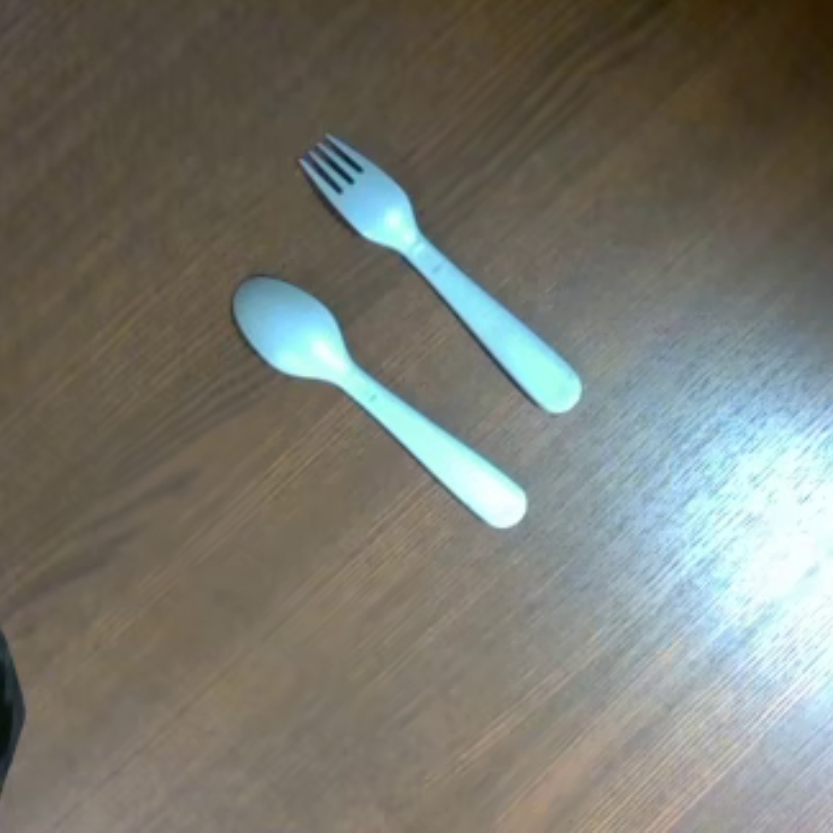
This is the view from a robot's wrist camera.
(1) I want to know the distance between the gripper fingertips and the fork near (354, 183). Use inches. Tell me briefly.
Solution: Close to 11.1 inches.
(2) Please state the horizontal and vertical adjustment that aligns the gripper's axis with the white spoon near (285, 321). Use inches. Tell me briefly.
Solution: The gripper should go 2.3 inches left and 2.2 inches down.
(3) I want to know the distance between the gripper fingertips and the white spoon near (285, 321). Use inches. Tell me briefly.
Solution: Close to 10.6 inches.
